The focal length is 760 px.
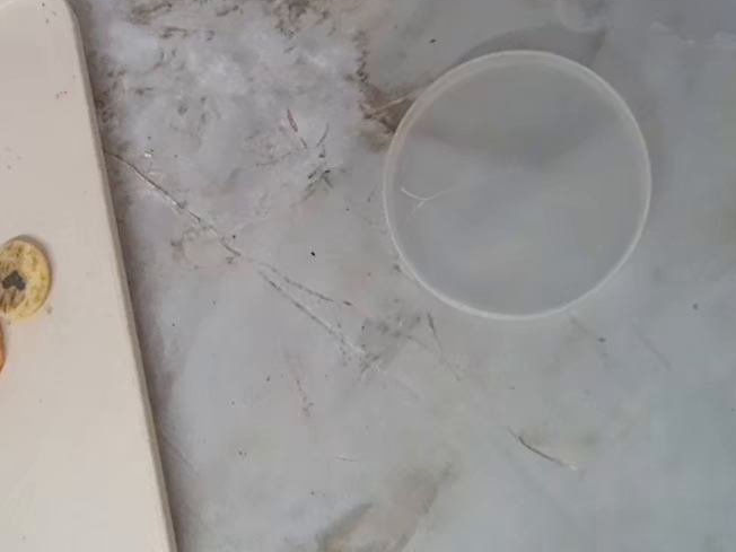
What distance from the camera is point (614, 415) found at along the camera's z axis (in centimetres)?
25.7

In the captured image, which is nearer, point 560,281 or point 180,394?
point 560,281

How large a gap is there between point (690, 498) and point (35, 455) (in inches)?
9.30

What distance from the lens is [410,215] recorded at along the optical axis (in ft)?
0.901

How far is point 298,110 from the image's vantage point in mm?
288

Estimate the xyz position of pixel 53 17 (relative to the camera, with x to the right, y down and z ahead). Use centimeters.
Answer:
(-13.6, -10.4, 30.9)

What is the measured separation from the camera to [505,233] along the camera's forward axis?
0.267 m

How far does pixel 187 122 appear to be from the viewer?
0.296m

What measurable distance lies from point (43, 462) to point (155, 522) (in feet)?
0.175

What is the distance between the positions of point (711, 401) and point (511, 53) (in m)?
0.124

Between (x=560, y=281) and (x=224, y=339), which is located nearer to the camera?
(x=560, y=281)

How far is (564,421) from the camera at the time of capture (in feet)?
0.852

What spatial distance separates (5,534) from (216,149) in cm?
16.8

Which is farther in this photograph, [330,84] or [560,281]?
[330,84]

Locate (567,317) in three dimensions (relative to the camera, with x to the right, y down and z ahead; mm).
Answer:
(64, 13, 262)

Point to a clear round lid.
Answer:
(517, 184)

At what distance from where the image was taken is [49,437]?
291 millimetres

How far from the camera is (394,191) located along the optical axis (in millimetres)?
277
